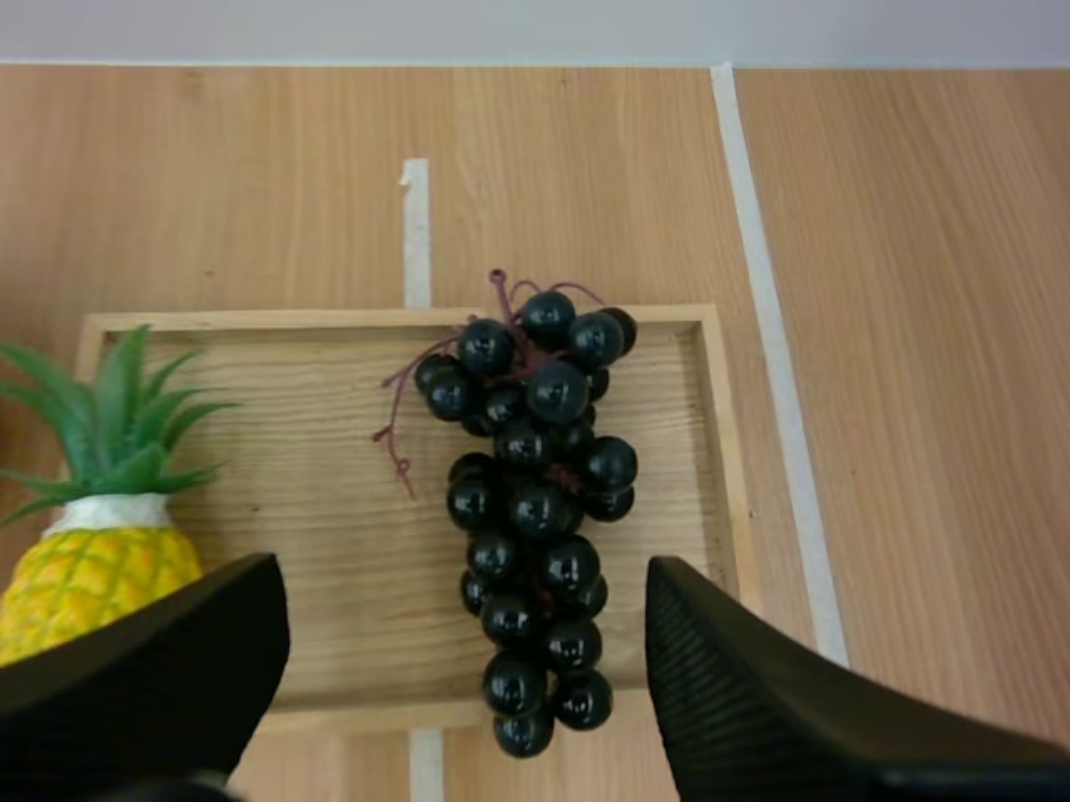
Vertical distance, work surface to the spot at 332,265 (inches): 0.0
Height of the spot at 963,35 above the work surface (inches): 0.8
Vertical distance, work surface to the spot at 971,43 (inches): 0.6
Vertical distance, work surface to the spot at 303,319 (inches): 0.9
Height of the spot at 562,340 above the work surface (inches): 2.1
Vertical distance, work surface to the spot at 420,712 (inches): 0.9
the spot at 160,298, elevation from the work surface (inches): 0.0
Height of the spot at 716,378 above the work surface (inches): 0.9
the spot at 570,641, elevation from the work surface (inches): 2.1
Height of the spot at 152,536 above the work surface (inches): 2.0
